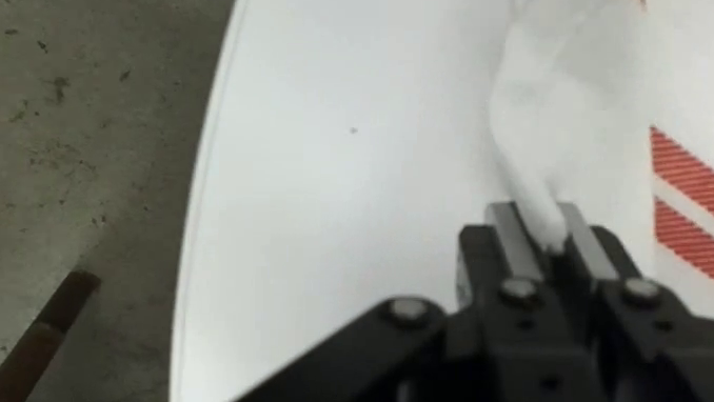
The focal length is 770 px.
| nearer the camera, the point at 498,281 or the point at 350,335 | point at 350,335 |
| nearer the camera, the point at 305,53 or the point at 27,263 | point at 305,53 |
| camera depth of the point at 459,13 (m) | 0.194 |
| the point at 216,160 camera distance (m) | 0.200 |
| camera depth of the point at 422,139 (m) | 0.204 |
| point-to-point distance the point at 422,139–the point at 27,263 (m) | 0.853 |
